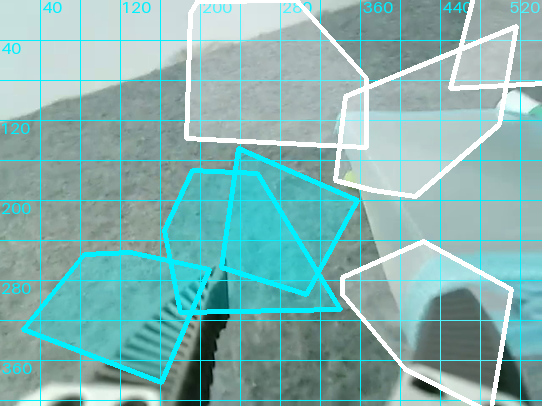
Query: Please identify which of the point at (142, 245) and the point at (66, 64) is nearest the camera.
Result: point at (142, 245)
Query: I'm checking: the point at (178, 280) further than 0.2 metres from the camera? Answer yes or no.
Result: yes
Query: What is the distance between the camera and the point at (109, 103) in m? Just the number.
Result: 0.40
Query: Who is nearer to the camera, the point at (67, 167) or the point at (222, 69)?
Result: point at (67, 167)
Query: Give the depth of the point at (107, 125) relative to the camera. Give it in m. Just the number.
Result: 0.38
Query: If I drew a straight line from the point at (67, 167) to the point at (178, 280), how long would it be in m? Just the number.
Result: 0.18
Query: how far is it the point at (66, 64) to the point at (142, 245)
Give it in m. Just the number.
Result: 0.25
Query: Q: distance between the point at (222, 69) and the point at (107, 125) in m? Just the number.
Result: 0.13
